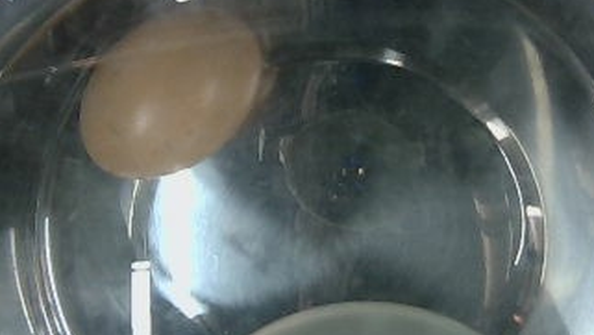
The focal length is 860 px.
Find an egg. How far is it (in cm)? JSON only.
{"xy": [169, 95], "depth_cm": 22.3}
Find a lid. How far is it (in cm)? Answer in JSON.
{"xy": [461, 58], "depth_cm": 23.8}
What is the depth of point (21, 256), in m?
0.21
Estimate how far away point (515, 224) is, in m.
0.26
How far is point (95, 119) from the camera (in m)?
0.21
